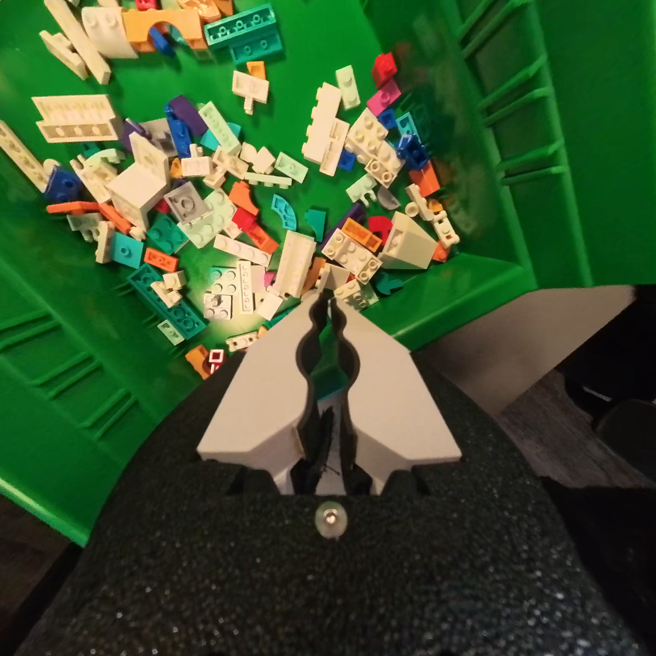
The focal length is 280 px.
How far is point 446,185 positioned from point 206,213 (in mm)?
129

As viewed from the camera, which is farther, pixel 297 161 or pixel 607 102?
pixel 297 161

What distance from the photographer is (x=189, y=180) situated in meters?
0.15

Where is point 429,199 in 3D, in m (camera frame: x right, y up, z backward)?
(0.058, 0.074, -0.157)

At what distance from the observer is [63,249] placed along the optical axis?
138 millimetres

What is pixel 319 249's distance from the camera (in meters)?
0.16

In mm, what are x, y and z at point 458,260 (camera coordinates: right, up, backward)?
(77, 40, -163)

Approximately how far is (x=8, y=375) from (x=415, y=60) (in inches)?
7.92

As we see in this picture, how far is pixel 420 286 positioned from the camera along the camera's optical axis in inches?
6.31

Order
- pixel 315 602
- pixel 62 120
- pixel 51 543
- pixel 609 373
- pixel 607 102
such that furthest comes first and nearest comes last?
pixel 51 543 > pixel 609 373 > pixel 62 120 > pixel 607 102 > pixel 315 602

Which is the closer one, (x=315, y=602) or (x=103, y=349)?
(x=315, y=602)

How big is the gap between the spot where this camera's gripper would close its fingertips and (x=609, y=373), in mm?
568

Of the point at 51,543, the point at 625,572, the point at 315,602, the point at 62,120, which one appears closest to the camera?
the point at 315,602

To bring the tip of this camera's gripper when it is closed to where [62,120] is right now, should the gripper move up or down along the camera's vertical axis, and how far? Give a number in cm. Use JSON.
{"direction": "up", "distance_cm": 8.0}

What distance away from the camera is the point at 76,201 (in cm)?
13.4

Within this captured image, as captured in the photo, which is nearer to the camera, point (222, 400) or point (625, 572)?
point (222, 400)

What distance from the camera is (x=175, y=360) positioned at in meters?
0.17

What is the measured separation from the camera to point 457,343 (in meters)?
0.20

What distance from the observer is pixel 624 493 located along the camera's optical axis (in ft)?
0.81

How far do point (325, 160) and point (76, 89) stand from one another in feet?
0.40

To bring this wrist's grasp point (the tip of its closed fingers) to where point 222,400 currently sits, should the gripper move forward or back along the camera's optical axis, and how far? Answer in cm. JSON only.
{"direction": "back", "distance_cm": 7.5}

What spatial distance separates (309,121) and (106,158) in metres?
0.10

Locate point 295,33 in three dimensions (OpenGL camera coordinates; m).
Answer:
(-0.015, 0.138, -0.129)

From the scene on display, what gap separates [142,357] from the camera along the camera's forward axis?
0.494 feet

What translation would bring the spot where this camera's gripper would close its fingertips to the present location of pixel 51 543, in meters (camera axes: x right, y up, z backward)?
(-1.242, -0.982, -1.084)

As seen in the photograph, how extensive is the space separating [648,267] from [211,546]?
0.13 metres

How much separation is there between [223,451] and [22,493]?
0.266 ft
